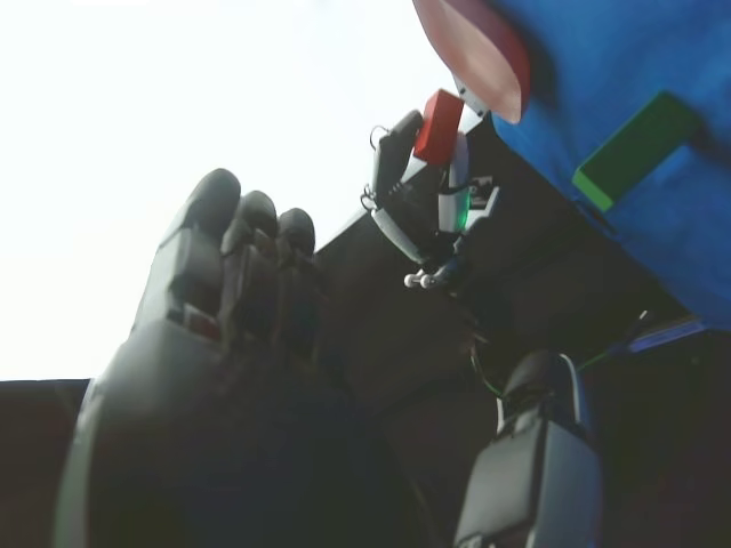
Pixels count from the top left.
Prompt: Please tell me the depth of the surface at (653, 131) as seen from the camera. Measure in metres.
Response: 0.200

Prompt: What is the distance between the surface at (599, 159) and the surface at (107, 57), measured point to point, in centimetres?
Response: 41.8

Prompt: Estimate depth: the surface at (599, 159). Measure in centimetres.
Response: 20.6

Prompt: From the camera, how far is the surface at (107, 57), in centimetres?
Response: 34.6

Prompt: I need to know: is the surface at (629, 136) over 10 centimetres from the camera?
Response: yes

